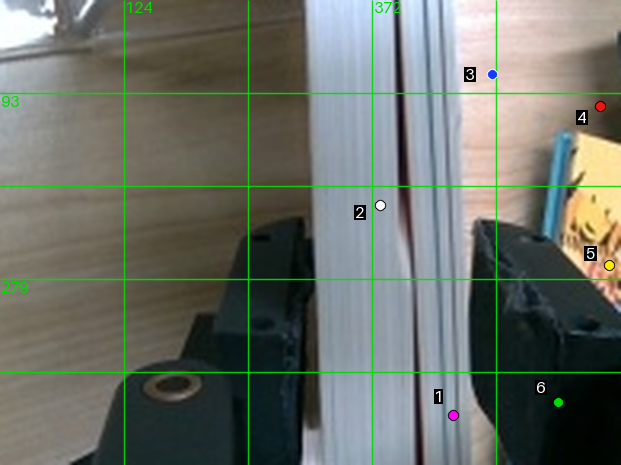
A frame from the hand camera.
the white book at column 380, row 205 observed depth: 9.0cm
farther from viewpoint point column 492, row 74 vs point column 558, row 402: Point column 492, row 74
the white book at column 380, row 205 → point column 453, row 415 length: 3.0cm
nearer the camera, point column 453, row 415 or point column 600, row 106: Point column 453, row 415
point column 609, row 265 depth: 22.5cm
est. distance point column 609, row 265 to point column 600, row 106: 6.0cm
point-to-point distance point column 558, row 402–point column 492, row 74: 16.4cm
